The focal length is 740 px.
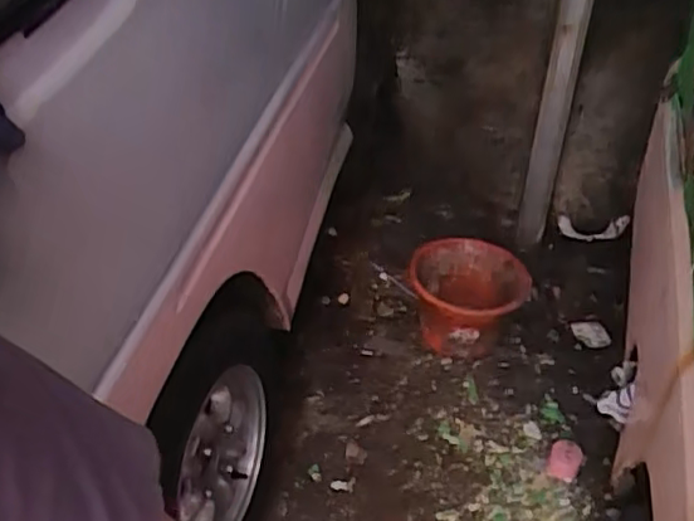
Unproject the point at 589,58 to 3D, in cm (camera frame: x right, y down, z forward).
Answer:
(52.7, -44.0, 164.9)

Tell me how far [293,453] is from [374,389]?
0.235m

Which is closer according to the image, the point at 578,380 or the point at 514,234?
the point at 578,380

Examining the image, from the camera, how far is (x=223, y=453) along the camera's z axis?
1.275 metres

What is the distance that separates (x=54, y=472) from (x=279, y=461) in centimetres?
134.5

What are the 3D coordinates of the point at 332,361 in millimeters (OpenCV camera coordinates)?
(-35, 241, 1772)

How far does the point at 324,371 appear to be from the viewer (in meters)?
1.750

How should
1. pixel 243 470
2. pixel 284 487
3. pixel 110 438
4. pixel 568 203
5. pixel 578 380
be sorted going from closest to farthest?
pixel 110 438 → pixel 243 470 → pixel 284 487 → pixel 578 380 → pixel 568 203

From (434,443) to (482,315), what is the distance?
0.957 ft

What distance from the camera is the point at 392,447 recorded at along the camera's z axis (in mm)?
1583

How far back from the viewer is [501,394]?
1.668 metres

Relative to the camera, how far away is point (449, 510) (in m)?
1.455

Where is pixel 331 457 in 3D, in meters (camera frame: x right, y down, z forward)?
(-0.033, 0.412, 1.556)

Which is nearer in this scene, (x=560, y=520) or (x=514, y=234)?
(x=560, y=520)

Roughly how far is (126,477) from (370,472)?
125.1 cm

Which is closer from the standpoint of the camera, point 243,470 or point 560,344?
point 243,470

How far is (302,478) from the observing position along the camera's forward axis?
1508 millimetres

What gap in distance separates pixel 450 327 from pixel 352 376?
0.833 ft

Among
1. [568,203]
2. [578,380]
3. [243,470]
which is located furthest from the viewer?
[568,203]

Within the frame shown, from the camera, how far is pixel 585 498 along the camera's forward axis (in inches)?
58.13

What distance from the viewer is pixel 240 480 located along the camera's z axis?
1.348 m

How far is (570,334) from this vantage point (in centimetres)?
177.6

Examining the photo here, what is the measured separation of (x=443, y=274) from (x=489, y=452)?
455 mm
